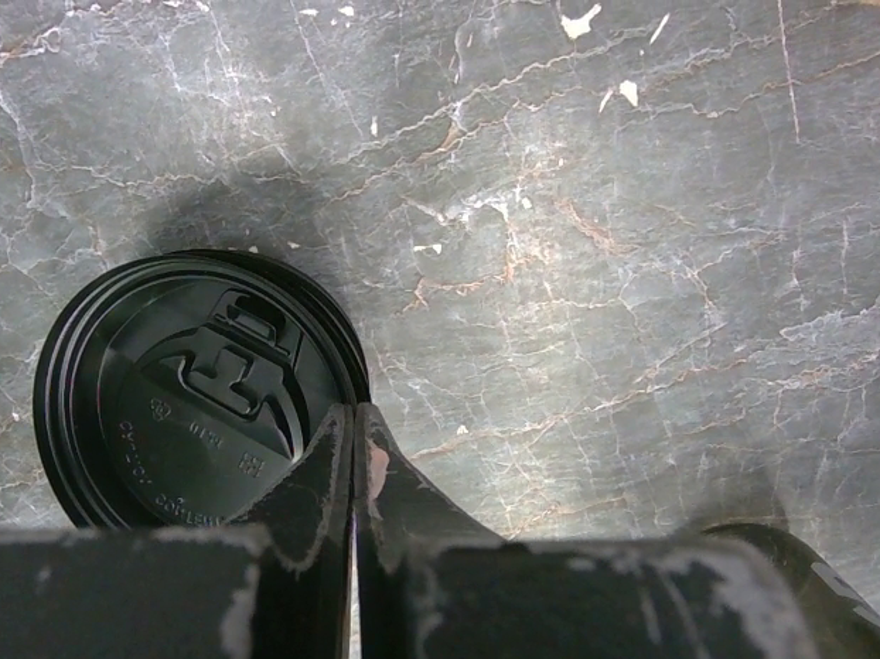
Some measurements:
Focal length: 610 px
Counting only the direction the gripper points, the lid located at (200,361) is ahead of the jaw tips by 2 cm.
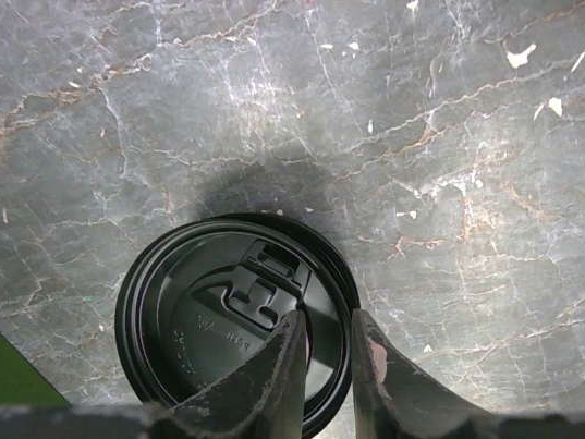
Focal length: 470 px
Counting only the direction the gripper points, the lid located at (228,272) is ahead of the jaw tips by 3 cm.
